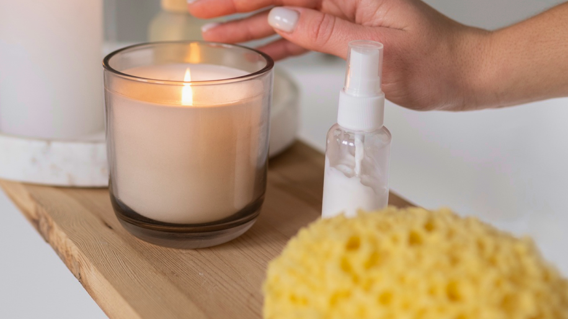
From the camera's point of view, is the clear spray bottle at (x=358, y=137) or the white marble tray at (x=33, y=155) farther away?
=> Of the white marble tray at (x=33, y=155) and the clear spray bottle at (x=358, y=137), the one sitting further away is the white marble tray.
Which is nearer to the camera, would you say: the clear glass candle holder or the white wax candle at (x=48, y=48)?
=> In this photo, of the clear glass candle holder and the white wax candle at (x=48, y=48), the one closer to the camera is the clear glass candle holder.
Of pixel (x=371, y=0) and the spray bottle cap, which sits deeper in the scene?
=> Depth comparison of pixel (x=371, y=0) and the spray bottle cap: the farther is pixel (x=371, y=0).
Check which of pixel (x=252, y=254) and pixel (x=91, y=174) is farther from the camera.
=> Out of pixel (x=252, y=254) and pixel (x=91, y=174), the one further from the camera is pixel (x=91, y=174).
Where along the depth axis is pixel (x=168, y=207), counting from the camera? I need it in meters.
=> Pixel (x=168, y=207) sits 0.477 m from the camera.
